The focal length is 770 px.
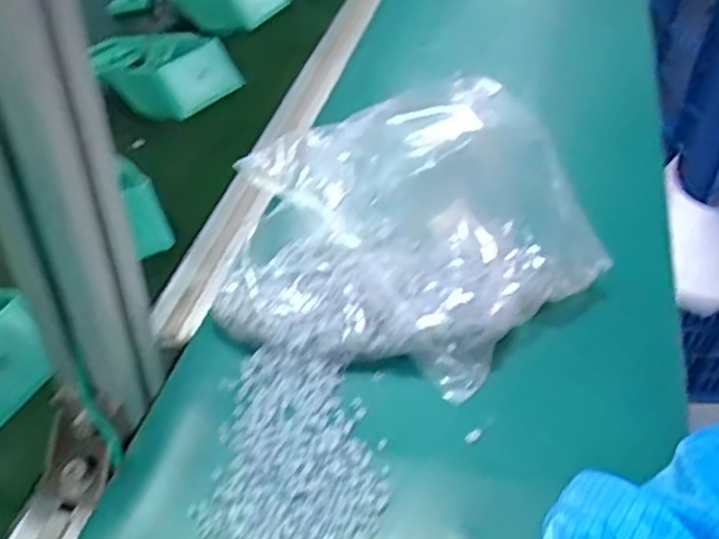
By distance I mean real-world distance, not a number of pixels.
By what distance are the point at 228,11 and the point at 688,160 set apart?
687 millimetres

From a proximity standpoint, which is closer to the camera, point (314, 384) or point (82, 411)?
point (82, 411)

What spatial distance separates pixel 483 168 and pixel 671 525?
0.27m

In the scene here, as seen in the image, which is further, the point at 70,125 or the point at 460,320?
the point at 460,320

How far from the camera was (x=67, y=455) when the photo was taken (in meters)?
0.41

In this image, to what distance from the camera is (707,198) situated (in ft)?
3.69

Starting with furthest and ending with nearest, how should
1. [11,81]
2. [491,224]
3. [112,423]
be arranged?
[491,224], [112,423], [11,81]

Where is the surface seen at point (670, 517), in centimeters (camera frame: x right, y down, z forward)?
(11.4, 9.1, 28.2)

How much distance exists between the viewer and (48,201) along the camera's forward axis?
317mm

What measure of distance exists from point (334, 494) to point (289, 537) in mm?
33

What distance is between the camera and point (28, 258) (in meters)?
0.34

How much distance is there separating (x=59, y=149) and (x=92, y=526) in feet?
0.64

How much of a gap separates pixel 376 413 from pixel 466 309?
8.6 cm

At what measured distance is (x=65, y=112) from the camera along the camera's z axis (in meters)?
0.30

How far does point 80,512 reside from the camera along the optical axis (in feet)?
1.29

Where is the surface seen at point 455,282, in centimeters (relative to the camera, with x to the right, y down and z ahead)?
(6.0, 0.8, 48.0)

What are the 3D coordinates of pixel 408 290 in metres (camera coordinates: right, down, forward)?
(0.030, 0.013, 0.477)

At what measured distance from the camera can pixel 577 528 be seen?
29.5 centimetres

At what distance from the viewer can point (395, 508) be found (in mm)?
397

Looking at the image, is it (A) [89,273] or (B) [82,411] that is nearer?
(A) [89,273]

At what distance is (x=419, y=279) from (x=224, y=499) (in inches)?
6.93

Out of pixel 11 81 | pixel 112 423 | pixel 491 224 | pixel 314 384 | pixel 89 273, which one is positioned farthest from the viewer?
pixel 491 224

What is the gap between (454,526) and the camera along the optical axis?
39.2cm
